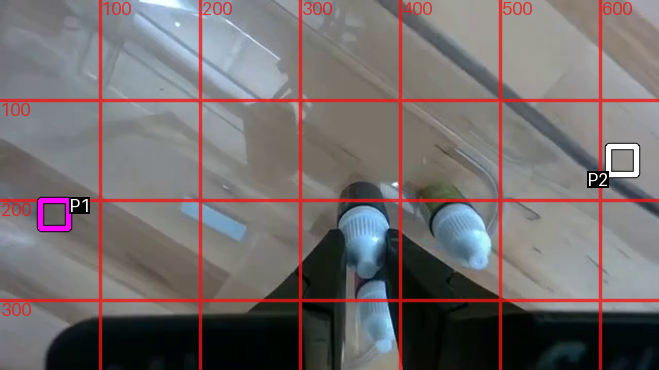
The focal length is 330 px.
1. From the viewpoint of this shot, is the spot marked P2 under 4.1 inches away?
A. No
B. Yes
A. No
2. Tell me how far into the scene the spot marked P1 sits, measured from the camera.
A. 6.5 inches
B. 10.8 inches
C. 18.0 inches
A. 6.5 inches
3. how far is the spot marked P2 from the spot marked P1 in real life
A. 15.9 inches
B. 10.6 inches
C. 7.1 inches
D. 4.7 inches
B. 10.6 inches
